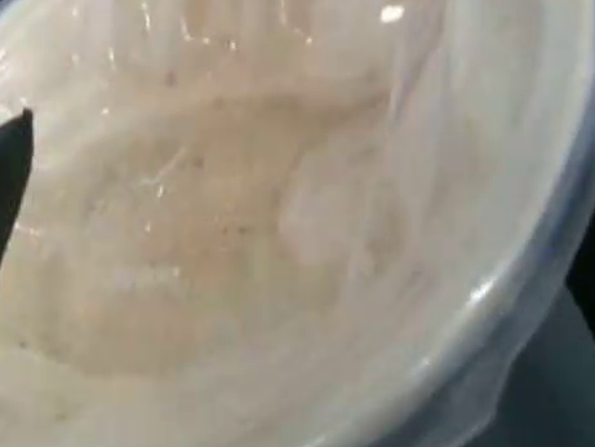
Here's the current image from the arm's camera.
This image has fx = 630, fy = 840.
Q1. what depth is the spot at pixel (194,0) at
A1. 182mm.

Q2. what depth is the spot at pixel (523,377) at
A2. 169mm.

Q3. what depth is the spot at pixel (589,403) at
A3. 160mm.

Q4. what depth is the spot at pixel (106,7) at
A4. 190mm.

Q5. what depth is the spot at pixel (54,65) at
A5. 194mm.

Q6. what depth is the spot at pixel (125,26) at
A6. 191mm.

